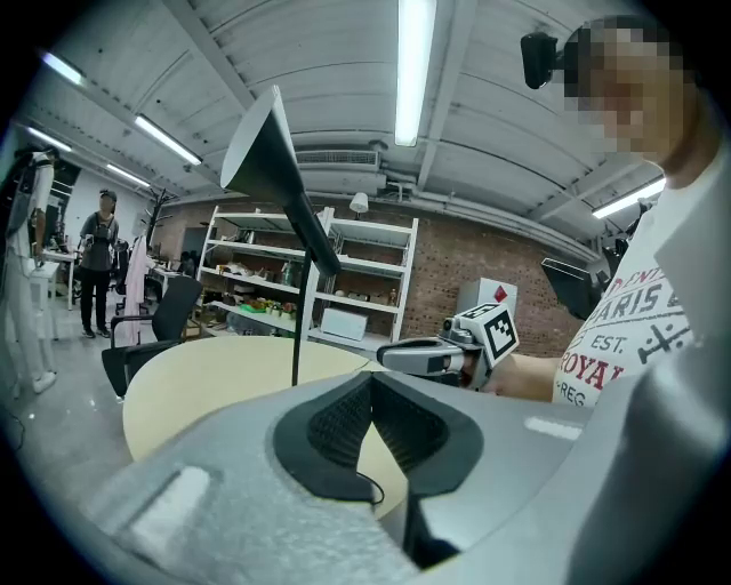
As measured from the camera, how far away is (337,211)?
2456mm

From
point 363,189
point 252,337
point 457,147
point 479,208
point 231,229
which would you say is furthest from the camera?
point 231,229

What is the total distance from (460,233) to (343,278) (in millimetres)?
1781

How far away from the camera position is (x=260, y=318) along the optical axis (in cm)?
180.2

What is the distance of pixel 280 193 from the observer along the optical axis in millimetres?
197

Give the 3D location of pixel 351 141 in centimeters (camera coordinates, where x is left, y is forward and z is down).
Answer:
(16.5, 166.9, -177.1)

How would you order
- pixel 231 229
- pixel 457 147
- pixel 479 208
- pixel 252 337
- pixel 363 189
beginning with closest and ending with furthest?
pixel 252 337 < pixel 457 147 < pixel 479 208 < pixel 363 189 < pixel 231 229

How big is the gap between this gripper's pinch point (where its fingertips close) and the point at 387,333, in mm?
2195

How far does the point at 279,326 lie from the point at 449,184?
9.134 feet

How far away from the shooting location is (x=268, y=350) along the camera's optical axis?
748mm

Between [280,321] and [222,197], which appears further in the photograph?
[222,197]

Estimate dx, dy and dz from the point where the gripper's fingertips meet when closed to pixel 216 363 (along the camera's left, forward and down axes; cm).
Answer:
(54.9, 37.3, 21.7)

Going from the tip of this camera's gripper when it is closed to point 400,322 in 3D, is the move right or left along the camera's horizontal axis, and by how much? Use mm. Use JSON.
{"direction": "right", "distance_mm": 332}

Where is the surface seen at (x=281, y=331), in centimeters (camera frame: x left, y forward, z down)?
(106.4, 203.6, 53.8)

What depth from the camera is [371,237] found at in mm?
2089

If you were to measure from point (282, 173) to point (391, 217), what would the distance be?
2.401 metres

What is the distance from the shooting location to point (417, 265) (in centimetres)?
226.8

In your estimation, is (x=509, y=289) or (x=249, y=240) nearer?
(x=509, y=289)

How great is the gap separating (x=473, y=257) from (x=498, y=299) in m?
0.833

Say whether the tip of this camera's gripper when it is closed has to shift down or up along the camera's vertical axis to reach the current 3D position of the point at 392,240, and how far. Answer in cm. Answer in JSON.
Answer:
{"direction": "up", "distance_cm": 66.9}

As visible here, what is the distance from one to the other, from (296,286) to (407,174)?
2.039 metres

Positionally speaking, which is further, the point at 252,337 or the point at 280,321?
the point at 280,321

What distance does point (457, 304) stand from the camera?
83.20 inches

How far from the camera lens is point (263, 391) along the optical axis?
44.2cm

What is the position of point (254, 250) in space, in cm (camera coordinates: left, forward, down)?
(146.3, 201.6, -51.6)

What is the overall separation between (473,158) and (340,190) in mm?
1773

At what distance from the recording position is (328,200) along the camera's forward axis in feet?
8.149
